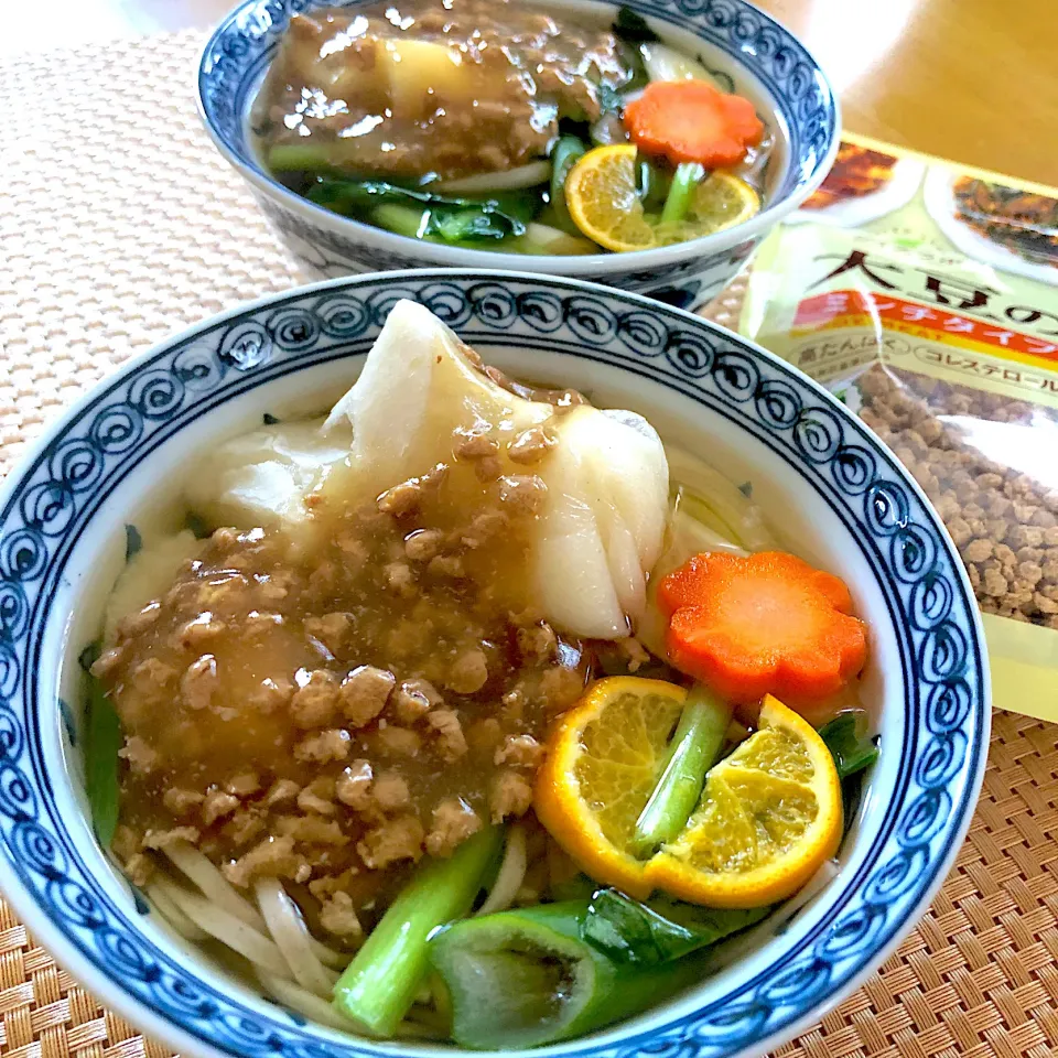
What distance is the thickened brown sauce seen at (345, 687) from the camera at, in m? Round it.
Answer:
0.27 metres.
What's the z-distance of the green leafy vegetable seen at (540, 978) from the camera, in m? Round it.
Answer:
0.25 metres.
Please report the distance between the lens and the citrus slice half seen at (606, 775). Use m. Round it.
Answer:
0.27 metres.
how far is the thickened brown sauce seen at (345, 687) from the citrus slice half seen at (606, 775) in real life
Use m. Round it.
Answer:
0.05 metres.
